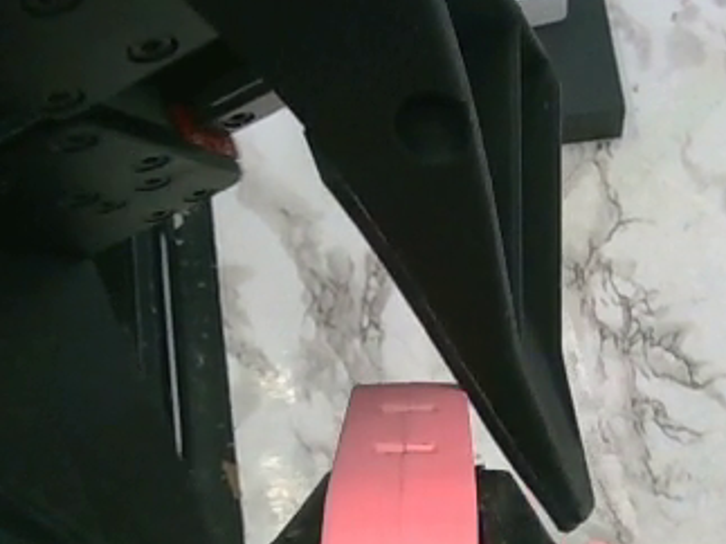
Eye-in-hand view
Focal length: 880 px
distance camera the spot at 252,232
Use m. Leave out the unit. 0.487
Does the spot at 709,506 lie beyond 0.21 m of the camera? yes
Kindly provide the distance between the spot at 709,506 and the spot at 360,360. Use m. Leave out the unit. 0.180
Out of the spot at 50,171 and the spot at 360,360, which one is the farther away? spot at 360,360
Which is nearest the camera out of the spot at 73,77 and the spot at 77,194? spot at 73,77
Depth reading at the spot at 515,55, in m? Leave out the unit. 0.137
